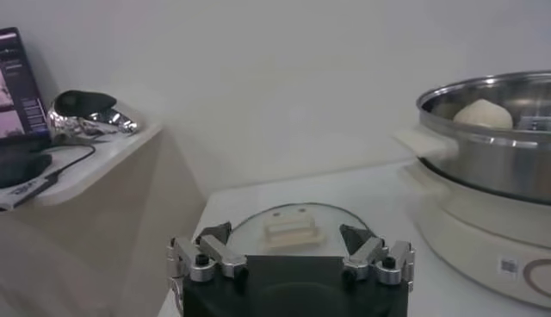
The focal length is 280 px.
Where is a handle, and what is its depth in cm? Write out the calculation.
Location: (424, 141)
Edge pixels: (397, 131), (454, 155)
Span in the image = √((454 − 397)² + (155 − 131)²) = 62 px
Physical span ≈ 7.8 cm
Distance from the camera = focal length × physical span ÷ span in the image = 280 × 7.8 ÷ 62 = 35.2 cm
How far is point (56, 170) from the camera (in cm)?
44.6
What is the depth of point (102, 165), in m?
0.458
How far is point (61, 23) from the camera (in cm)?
61.3
